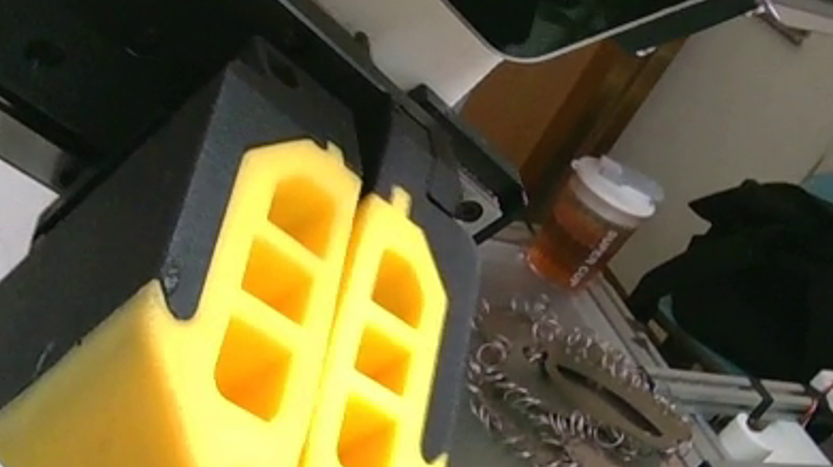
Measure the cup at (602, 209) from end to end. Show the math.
Physical span ≈ 14.1 cm
Endpoints: (562, 287), (624, 167)
Apparent span = √((624 − 562)² + (287 − 167)²) = 135 px
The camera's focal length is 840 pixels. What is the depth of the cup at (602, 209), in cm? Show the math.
Distance from the camera = focal length × physical span / apparent span = 840 × 14.1 / 135 = 87.7 cm
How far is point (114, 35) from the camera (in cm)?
12.5
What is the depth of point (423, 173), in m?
0.135
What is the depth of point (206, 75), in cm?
12.9
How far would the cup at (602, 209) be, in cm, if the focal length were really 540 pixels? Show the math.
Distance from the camera = focal length × physical span / apparent span = 540 × 14.1 / 135 = 56.4 cm
